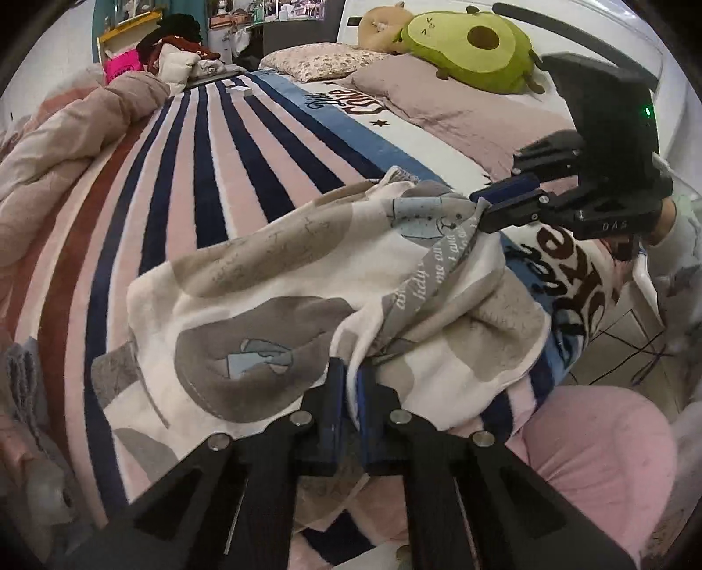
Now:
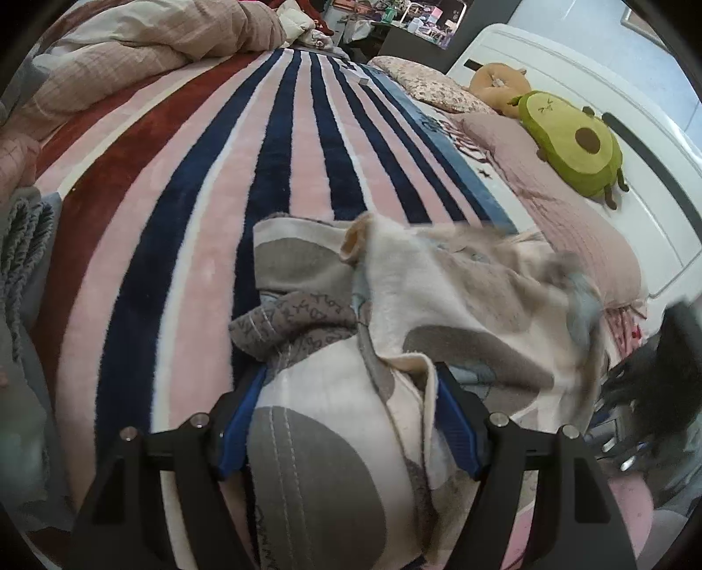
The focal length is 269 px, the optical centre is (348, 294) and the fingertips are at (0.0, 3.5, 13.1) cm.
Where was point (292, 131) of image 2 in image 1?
[171, 193]
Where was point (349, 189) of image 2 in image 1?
[214, 225]
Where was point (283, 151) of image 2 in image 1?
[162, 219]
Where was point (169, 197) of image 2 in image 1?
[93, 306]
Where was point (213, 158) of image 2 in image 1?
[114, 256]
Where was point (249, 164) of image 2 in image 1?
[138, 247]
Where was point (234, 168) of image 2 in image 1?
[127, 258]
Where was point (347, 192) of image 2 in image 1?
[213, 229]
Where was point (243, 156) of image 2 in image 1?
[134, 242]
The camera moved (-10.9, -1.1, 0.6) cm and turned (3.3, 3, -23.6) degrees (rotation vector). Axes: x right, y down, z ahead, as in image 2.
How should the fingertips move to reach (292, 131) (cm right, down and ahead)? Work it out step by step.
In image 1: (171, 193)
Lens distortion: too large to triangulate
Depth by eye ~ 26.3 cm
Right of the camera ~ -6.5 cm
Down from the camera ~ -18.7 cm
Offset = (right, down, depth) - fingertips = (-6.5, -18.7, 26.3) - (0.0, 3.5, 13.1) = (-6.5, -22.2, 13.2) cm
Would closing now pinch that exact spot? no
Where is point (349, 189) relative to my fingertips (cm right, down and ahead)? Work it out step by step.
In image 1: (214, 225)
Lens distortion: too large to triangulate
Depth by eye ~ 22.8 cm
Right of the camera ~ 0.0 cm
Down from the camera ~ -9.4 cm
Offset = (right, down, depth) - fingertips = (0.0, -9.4, 22.8) - (0.0, 3.5, 13.1) = (0.0, -12.9, 9.7) cm
Would closing now pinch that exact spot? no
